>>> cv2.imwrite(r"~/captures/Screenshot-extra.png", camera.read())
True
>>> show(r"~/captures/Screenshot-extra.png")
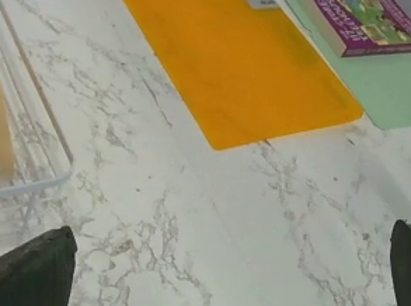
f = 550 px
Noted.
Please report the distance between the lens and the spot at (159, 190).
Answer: 57.5 centimetres
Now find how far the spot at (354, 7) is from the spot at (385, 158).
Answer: 31.1 centimetres
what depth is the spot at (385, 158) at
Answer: 72.4 centimetres
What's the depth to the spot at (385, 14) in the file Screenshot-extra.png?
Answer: 93.0 centimetres
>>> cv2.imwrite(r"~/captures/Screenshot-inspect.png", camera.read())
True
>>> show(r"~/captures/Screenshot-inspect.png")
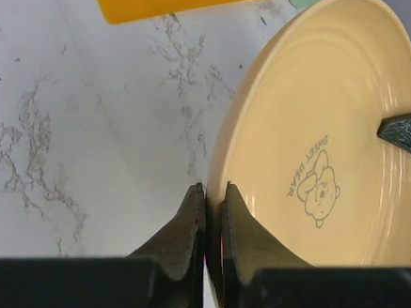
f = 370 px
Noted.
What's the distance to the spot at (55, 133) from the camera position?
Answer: 31.6 centimetres
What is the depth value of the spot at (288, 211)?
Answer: 19.0 centimetres
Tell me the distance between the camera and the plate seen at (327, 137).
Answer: 20.8 centimetres
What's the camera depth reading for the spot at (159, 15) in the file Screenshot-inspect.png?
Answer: 38.6 centimetres
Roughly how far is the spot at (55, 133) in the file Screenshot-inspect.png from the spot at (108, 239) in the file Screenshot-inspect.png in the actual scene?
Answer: 10.2 centimetres
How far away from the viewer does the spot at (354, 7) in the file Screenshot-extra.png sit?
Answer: 90.8 centimetres
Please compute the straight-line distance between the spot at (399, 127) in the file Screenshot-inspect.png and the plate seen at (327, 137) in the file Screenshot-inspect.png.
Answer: 6.5 centimetres
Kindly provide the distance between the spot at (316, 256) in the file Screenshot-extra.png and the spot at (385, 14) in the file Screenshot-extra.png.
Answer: 52.8 centimetres
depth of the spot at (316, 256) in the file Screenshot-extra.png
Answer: 58.3 centimetres
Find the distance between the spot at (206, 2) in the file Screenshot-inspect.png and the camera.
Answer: 41.8 centimetres
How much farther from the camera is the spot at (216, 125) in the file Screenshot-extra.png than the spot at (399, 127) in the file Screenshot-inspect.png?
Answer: 42.6 centimetres
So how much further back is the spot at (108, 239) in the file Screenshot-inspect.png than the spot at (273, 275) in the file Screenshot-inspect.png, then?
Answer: 28.8 centimetres
